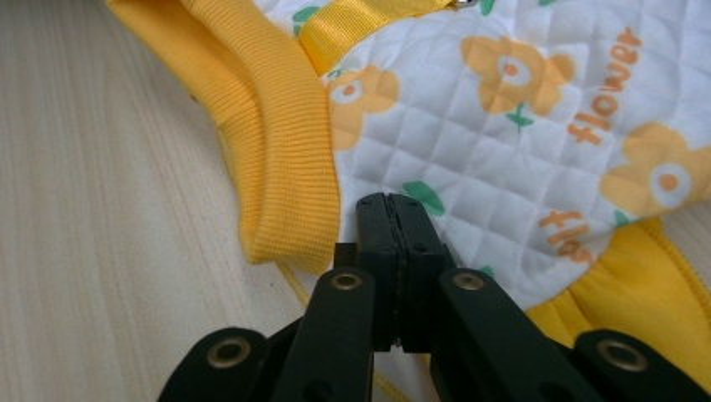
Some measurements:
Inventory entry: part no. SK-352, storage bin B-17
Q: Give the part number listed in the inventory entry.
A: SK-352
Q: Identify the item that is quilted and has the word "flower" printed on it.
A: It is a small fabric garment with ribbed trim.
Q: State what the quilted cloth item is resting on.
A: a light wood-grain surface
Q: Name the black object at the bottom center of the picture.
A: a robot gripper
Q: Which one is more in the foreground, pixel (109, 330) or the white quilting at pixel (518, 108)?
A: The white quilting at pixel (518, 108)
